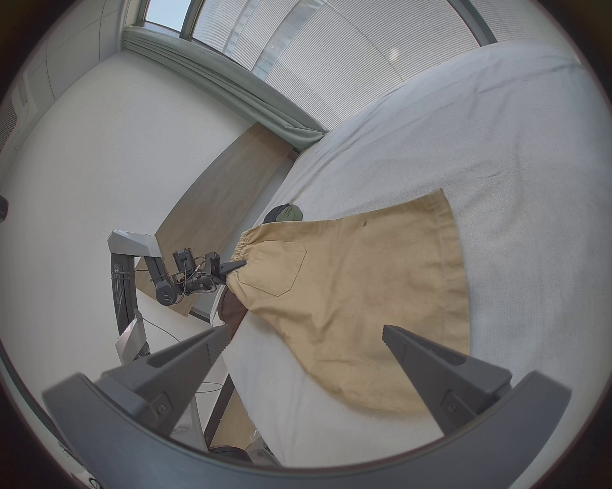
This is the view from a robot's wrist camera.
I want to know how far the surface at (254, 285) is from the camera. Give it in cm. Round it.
34 cm
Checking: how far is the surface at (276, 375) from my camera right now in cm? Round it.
24 cm
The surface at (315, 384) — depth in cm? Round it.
18 cm
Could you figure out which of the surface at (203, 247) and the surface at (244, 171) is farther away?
the surface at (244, 171)
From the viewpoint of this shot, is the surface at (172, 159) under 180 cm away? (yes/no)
yes
